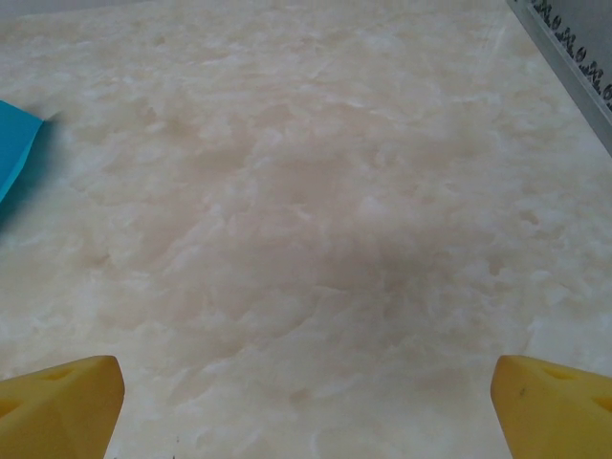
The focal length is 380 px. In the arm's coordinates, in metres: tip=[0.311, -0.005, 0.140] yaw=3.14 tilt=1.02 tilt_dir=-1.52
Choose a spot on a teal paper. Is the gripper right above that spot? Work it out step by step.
Teal paper: pixel (20, 126)
Spot straight below the gripper: (326, 427)
Offset right in the image ≈ -0.241 m
Offset up in the image ≈ 0.219 m
Image right, in the arm's axes = (cos(yaw), sin(yaw)) = (cos(3.14), sin(3.14)) = (-1.000, 0.002)
Image up, in the arm's axes = (-sin(yaw), cos(yaw)) = (-0.002, -1.000)
Move = offset right × image right + offset up × image up = -0.241 × (-1.000, 0.002) + 0.219 × (-0.002, -1.000) = (0.241, -0.219) m
Target = tip + move = (0.311, -0.005) + (0.241, -0.219) = (0.552, -0.224) m
Length of the move = √(0.241² + (-0.219)²) = 0.326 m
Lined up (within 0.02 m)? 0.326 ≥ 0.02, so no
